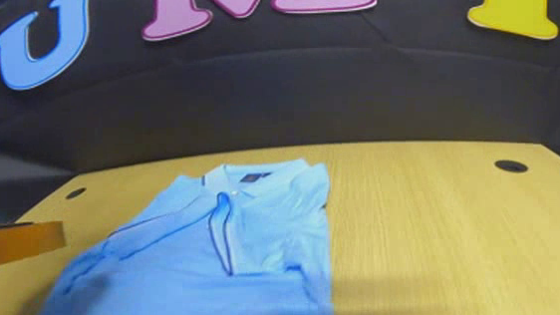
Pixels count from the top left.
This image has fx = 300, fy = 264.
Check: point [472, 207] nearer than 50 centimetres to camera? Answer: Yes
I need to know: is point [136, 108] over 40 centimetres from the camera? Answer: Yes
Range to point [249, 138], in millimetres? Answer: 620 millimetres
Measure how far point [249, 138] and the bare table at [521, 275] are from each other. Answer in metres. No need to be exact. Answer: 0.54 metres
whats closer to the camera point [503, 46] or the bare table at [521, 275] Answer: The bare table at [521, 275]
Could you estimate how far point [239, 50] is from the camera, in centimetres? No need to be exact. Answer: 49 centimetres
